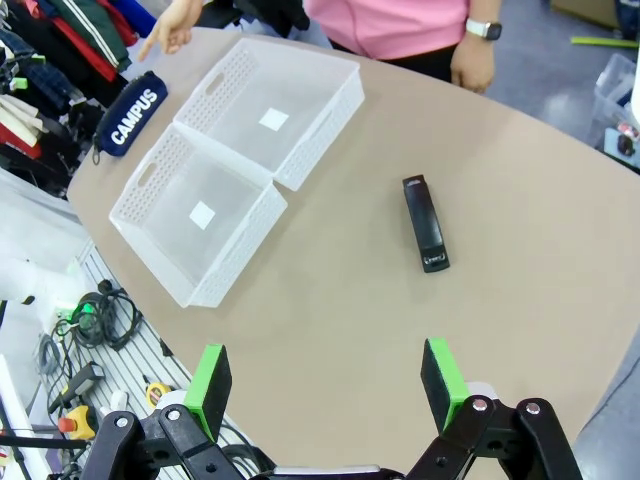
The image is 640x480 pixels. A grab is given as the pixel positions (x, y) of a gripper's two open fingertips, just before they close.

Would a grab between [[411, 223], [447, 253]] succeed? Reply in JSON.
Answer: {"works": false, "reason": "too_narrow"}

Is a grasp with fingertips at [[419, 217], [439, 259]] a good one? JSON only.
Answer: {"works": false, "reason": "too_narrow"}

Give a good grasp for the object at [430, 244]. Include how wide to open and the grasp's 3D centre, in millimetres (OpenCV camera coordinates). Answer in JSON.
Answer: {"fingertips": [[406, 230], [445, 219]], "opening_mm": 52, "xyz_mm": [132, -27, 441]}

